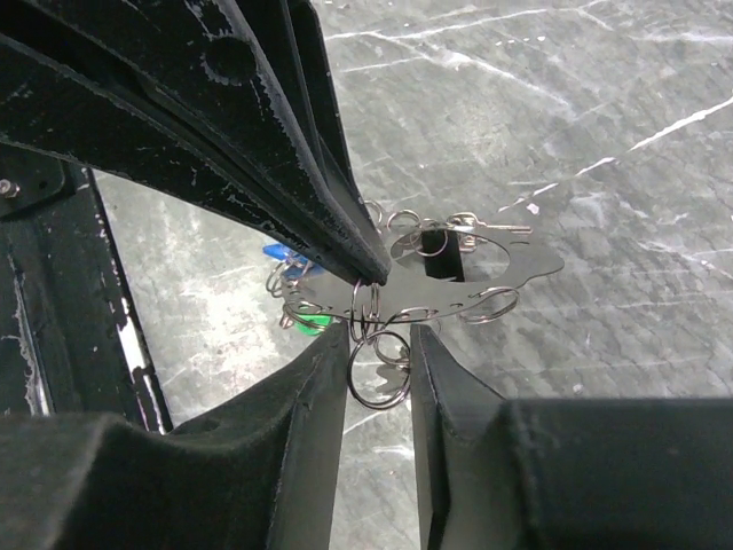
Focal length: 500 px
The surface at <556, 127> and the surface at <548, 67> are 4.7 centimetres apart.
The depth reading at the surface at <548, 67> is 33.1 centimetres.
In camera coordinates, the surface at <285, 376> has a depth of 10.3 centimetres.
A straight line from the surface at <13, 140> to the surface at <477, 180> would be 27.0 centimetres long.
